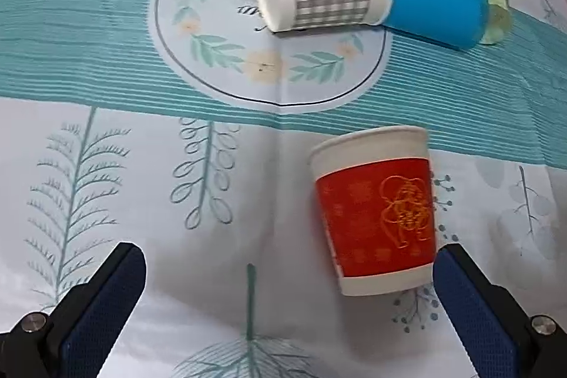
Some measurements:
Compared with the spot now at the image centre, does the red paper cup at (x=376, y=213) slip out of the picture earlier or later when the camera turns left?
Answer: earlier
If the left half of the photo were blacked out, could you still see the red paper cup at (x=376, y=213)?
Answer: yes
